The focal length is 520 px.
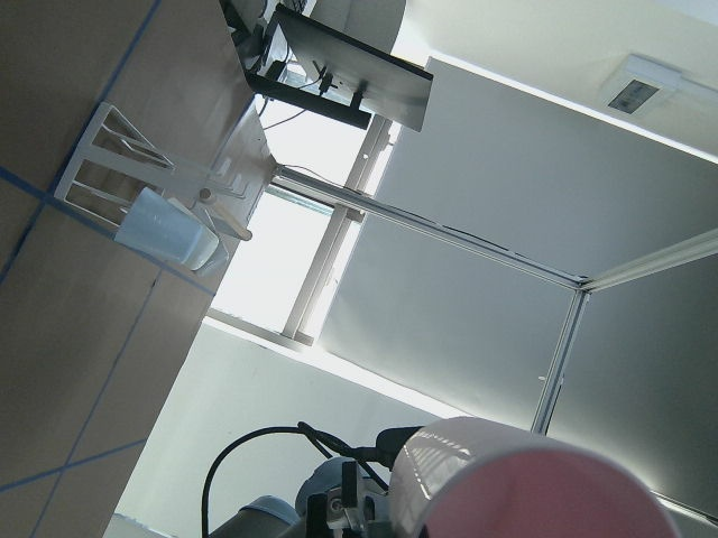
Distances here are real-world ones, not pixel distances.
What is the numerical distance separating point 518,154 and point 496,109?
264 mm

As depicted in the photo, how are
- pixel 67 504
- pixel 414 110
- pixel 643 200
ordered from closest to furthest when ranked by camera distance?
pixel 67 504, pixel 414 110, pixel 643 200

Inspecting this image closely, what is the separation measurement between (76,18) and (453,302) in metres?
2.16

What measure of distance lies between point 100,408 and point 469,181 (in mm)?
2122

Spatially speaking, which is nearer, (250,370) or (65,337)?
(65,337)

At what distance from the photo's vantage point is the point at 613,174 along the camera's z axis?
2662mm

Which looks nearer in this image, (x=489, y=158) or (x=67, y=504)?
(x=67, y=504)

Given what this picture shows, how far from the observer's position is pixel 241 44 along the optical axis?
3.622ft

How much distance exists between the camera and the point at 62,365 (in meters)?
0.78

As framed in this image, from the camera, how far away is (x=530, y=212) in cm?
264.6

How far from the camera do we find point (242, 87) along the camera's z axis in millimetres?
1027

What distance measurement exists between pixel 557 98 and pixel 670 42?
2.181ft

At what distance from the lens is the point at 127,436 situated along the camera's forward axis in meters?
1.16

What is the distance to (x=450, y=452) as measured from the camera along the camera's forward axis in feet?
0.75

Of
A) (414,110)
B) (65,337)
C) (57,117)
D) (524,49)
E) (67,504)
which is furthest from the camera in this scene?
(524,49)

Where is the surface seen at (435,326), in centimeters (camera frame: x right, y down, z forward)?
(36.7, 26.4, 251.4)

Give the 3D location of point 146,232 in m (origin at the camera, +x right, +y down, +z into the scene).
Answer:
(-0.249, -0.046, 0.610)

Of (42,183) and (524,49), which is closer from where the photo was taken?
(42,183)

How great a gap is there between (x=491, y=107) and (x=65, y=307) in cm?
244.1

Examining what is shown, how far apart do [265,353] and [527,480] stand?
2.30 m

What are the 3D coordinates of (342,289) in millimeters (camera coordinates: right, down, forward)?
(-83, 87, 2559)

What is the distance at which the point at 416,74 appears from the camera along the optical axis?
0.94 m

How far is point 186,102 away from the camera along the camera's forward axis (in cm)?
83.6
